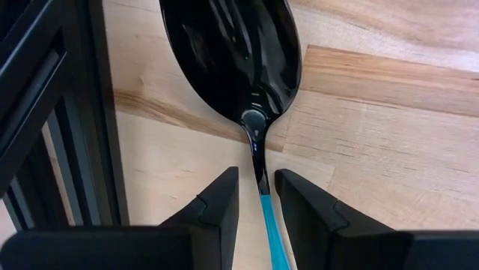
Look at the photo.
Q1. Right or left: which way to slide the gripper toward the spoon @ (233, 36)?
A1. left

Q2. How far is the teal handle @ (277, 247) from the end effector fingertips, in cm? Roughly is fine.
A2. ~3 cm

